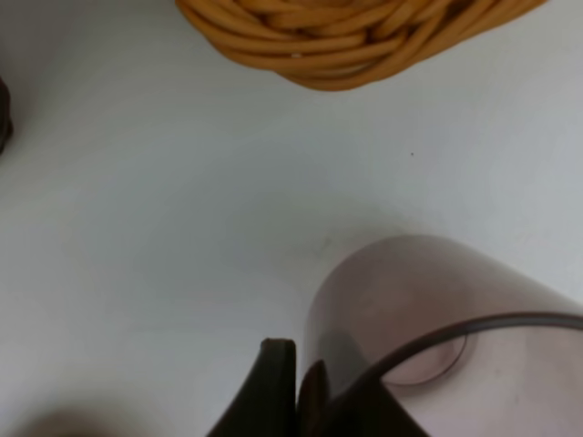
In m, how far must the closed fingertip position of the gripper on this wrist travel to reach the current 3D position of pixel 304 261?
0.038

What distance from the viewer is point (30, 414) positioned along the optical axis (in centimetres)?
15.3

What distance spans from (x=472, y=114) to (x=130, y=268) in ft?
0.347

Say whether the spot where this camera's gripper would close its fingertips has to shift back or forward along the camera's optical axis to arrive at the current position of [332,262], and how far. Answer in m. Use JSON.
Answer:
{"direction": "forward", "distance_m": 0.034}

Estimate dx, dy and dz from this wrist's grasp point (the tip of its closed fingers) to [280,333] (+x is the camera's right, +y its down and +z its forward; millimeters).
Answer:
(-8, 2, 34)

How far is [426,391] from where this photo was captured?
161 mm

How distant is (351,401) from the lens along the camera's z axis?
9.1cm

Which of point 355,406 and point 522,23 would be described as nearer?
point 355,406

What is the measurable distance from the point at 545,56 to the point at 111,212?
131 mm

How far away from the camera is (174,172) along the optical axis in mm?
152

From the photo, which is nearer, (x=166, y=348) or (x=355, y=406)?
(x=355, y=406)

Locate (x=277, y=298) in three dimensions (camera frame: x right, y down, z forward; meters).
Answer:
(-0.005, 0.022, 0.157)

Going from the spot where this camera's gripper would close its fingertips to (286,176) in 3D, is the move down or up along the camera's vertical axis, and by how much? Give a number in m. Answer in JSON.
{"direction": "up", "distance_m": 0.043}

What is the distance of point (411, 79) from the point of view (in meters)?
0.156

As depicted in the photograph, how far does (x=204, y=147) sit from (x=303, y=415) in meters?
0.081

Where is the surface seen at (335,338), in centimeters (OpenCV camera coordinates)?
(1.1, 3.1, 14.8)

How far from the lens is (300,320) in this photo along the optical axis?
158mm

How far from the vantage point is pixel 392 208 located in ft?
0.518

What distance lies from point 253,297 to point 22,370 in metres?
0.066

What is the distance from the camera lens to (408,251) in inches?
6.30

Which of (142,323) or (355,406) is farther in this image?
(142,323)

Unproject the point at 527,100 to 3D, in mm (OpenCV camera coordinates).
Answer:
(67, -35, 162)

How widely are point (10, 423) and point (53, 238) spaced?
52 millimetres

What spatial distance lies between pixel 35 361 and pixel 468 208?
12.8 cm

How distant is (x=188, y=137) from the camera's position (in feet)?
0.497
